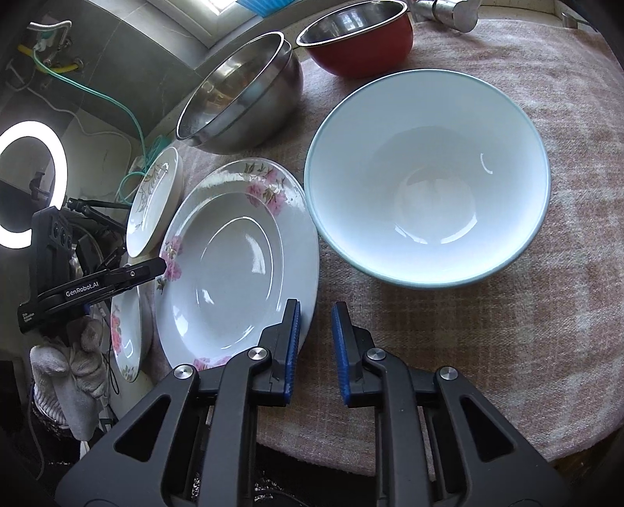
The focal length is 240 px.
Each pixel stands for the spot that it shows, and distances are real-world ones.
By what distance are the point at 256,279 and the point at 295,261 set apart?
0.044m

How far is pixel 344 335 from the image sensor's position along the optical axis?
0.092m

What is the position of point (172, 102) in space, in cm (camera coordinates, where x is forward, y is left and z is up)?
(45.7, 35.9, 36.8)

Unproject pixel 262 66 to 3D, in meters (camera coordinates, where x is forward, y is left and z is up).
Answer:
(0.197, 0.053, 0.190)

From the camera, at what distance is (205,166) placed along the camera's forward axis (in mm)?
278

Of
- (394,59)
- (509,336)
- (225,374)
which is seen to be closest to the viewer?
(225,374)

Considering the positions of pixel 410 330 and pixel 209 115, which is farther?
pixel 209 115

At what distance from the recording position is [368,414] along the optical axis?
0.118 meters

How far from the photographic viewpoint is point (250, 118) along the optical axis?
164mm

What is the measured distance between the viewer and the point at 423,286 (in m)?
0.071

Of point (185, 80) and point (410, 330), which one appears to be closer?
point (410, 330)

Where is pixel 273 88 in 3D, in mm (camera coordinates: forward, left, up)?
(154, 30, 121)

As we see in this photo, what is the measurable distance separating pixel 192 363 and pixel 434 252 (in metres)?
0.199

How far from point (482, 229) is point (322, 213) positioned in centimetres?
7.2

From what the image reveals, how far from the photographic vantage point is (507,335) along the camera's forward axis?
0.295 ft

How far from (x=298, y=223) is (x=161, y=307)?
0.181 meters

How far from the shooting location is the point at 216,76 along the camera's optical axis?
218 millimetres

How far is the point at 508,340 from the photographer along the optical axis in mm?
89

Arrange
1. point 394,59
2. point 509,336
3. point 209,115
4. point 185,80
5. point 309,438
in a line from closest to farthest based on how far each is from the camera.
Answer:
point 509,336 → point 309,438 → point 394,59 → point 209,115 → point 185,80

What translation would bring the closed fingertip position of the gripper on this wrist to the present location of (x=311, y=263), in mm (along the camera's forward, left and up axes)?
(2, 2, 27)

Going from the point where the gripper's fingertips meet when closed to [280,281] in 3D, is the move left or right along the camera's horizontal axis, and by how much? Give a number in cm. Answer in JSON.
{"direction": "left", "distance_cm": 2.2}

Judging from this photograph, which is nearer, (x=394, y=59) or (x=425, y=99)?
(x=425, y=99)

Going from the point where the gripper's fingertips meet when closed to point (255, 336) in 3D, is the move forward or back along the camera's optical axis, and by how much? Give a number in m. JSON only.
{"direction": "forward", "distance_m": 0.025}

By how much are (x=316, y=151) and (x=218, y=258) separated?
135mm

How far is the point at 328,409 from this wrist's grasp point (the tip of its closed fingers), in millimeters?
70

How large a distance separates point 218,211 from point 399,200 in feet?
0.520

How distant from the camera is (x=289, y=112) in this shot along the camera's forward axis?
0.616 feet
